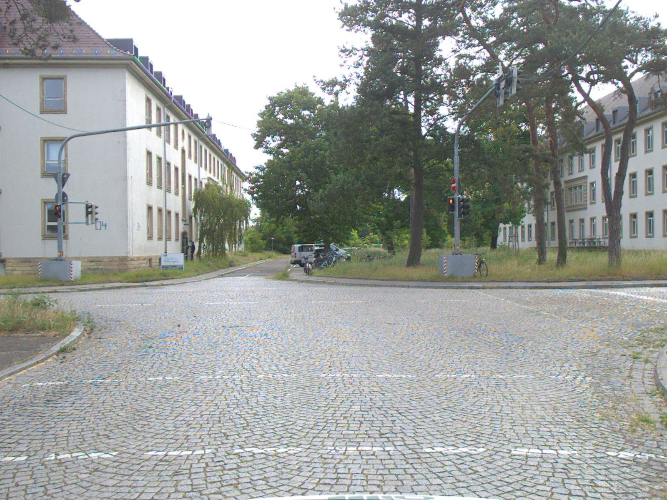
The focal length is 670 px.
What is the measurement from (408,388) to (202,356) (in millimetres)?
3580

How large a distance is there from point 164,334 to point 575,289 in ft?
52.0

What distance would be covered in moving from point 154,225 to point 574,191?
48654 mm

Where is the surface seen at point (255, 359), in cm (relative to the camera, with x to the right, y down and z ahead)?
(-108, 145, 938)

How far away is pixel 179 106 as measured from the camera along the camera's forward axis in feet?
168

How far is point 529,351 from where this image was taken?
1010 cm

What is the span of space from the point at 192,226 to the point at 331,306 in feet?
146

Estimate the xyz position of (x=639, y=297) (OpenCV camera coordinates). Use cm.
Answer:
(893, 132, 1950)

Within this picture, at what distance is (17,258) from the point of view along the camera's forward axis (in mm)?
39514

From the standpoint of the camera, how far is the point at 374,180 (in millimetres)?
32627

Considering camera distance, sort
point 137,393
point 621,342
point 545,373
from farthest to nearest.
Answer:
point 621,342, point 545,373, point 137,393

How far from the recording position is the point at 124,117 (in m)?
39.7

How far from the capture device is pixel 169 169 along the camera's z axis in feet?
169

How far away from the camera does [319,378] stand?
793 cm

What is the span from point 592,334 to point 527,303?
6084 millimetres

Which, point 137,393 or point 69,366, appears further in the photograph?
point 69,366

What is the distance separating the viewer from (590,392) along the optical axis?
7.35m

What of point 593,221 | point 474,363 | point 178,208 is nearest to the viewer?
point 474,363

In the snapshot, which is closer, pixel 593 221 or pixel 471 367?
pixel 471 367

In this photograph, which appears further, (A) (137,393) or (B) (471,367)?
(B) (471,367)

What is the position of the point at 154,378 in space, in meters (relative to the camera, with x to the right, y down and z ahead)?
(-2.16, 1.48, 8.20)

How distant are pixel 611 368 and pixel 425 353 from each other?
249cm

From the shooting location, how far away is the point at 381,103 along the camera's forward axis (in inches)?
1311
